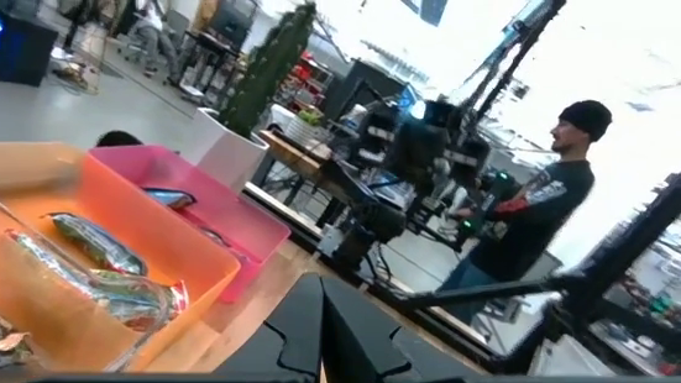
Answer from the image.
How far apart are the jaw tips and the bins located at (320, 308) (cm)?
3 centimeters.
